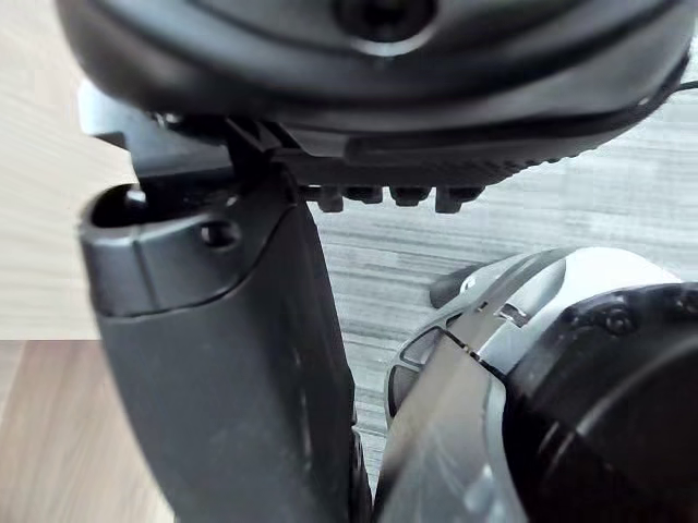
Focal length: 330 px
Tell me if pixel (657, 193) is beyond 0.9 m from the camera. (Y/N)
N
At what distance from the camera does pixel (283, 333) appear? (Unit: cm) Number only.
6.2
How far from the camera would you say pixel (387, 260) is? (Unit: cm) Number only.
56.0
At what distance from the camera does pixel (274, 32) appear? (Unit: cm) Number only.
4.2
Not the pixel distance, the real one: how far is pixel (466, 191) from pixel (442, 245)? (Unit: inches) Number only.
18.6
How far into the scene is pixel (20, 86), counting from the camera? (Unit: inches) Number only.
9.5
